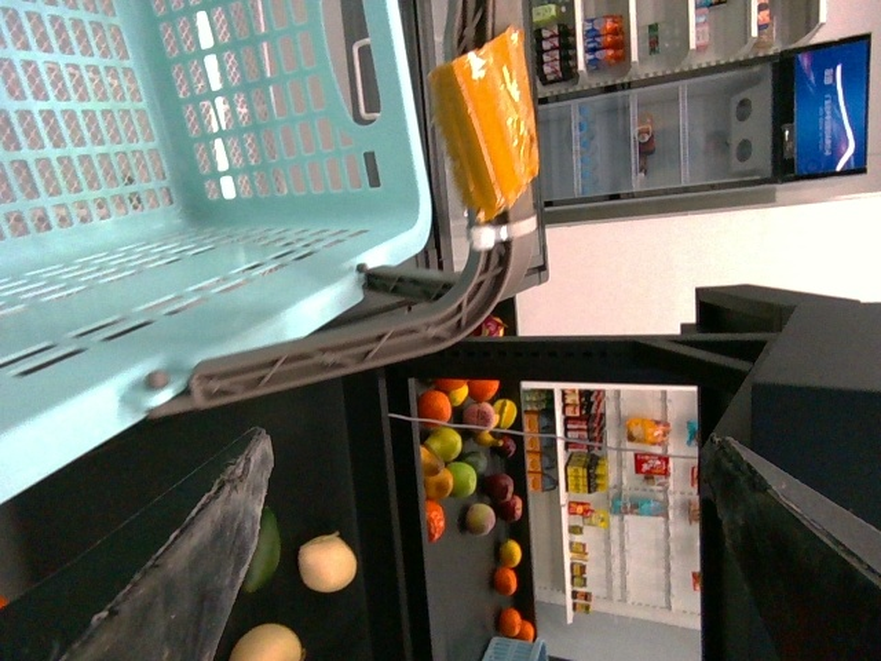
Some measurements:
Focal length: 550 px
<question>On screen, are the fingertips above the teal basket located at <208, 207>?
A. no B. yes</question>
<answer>A</answer>
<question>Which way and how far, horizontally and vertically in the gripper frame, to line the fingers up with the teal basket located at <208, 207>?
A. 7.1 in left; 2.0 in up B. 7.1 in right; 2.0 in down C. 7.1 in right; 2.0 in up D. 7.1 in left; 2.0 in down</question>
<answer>D</answer>
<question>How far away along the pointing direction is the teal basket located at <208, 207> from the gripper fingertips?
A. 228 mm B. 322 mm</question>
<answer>B</answer>
